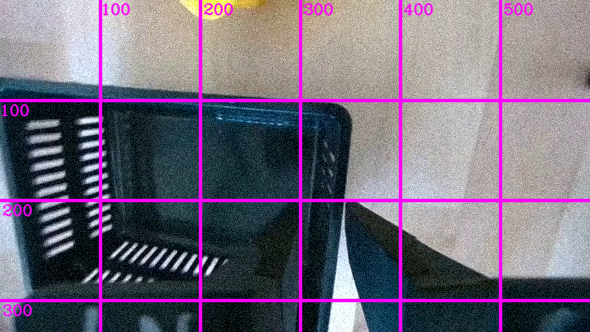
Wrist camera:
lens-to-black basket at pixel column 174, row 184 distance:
18.9 cm
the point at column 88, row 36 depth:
17.3 cm
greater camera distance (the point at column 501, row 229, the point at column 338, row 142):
the point at column 501, row 229
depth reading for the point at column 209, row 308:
3.4 cm
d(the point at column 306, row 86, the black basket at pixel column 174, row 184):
10.3 cm
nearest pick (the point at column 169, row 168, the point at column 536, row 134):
the point at column 536, row 134
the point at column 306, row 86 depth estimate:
15.9 cm
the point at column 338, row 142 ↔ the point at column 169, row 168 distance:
12.5 cm
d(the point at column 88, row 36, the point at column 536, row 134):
24.9 cm
